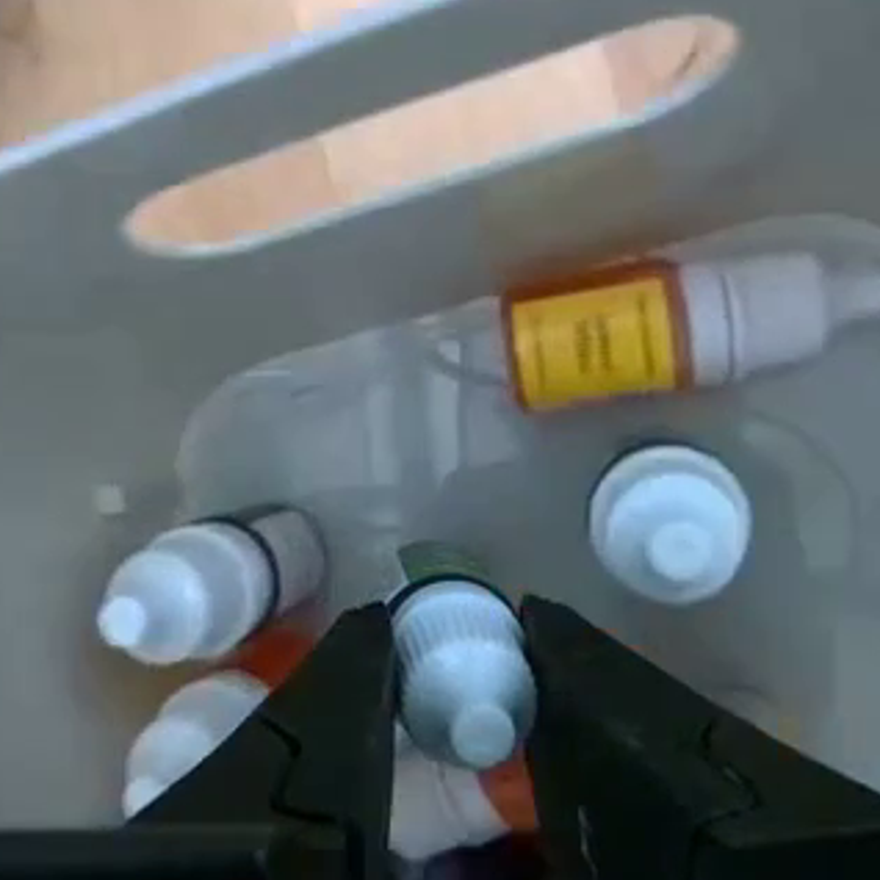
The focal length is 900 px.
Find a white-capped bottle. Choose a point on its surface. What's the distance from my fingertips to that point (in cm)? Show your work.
Where the fingertips would meet: at (446, 628), depth ≈ 11.0 cm
White-capped bottle: at (460, 654), depth ≈ 8.8 cm
Forward = object depth - fingertip depth = 8.8 - 11.0 = -2.2 cm
Right of the fingertips ≈ -0.1 cm
Down from the fingertips ≈ -0.1 cm
Distance = √(forward² + right² + down²) = √((-2.2)² + (-0.1)² + (-0.1)²) = 2.2 cm
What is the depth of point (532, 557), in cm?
12.9
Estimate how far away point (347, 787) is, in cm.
6.3
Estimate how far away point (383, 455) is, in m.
0.126
